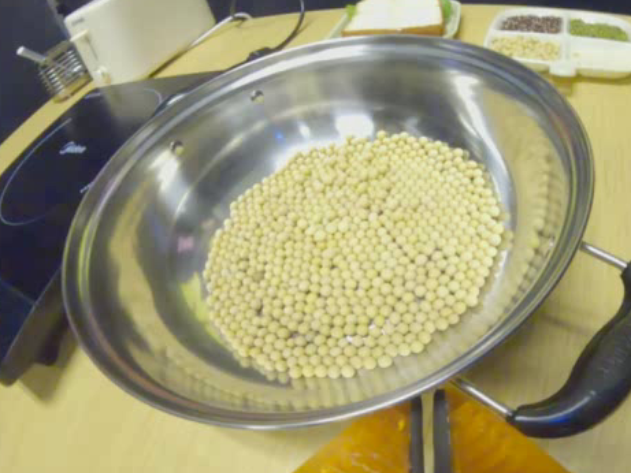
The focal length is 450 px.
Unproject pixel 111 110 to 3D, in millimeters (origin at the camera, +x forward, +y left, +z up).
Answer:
(425, 230, 149)

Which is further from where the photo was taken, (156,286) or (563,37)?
(563,37)

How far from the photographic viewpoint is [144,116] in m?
0.38

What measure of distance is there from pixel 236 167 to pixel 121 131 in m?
0.17

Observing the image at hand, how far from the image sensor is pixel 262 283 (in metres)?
0.24

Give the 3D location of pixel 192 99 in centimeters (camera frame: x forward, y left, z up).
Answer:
(28.0, 8.8, 10.3)

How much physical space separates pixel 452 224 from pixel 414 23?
31.4cm

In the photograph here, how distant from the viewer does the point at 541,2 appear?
1.719ft

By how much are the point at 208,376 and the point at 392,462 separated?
119 mm

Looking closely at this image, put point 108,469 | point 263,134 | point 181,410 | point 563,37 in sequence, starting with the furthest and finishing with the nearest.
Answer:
1. point 563,37
2. point 263,134
3. point 108,469
4. point 181,410

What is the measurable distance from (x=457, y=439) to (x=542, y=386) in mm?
93

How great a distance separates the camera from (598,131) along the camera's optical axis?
0.871 ft

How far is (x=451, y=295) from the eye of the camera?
0.654 ft

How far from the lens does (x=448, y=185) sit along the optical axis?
0.23 metres

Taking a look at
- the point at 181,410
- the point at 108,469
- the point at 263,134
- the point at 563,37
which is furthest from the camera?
the point at 563,37

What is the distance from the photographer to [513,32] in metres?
0.38

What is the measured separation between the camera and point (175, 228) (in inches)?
10.76

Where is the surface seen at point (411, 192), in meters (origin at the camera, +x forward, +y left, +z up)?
(0.241, -0.053, 0.028)

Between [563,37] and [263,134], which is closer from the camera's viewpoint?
[263,134]

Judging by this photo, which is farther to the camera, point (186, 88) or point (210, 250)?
point (186, 88)

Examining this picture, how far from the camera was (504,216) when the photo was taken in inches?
8.16

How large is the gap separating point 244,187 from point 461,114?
0.487ft

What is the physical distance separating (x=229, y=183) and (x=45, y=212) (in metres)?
0.18
